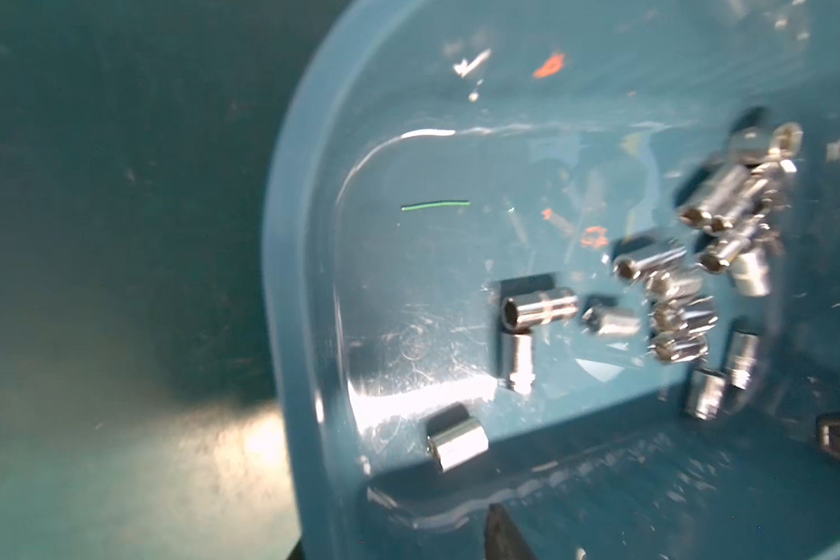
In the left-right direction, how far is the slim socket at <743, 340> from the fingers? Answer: Maybe 166 millimeters to the right.
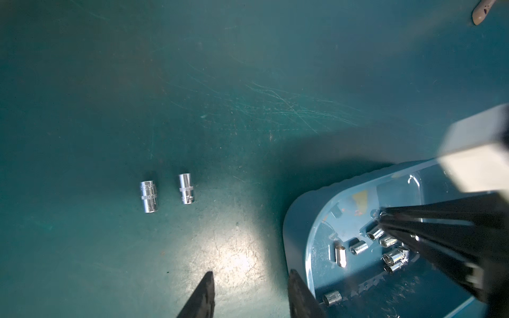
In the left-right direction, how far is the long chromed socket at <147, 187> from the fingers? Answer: Maybe 87 millimeters to the left.
